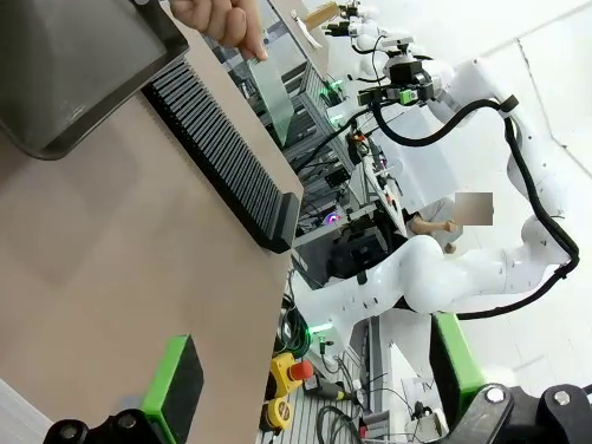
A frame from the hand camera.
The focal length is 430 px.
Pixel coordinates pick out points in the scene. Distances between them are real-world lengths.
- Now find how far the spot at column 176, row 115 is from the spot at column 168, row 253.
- 10.0 inches
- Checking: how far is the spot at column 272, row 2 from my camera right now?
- 79.6 inches
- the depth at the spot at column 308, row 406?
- 38.2 inches
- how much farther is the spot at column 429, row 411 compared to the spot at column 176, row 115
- 21.8 inches
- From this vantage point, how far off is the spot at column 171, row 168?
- 25.3 inches
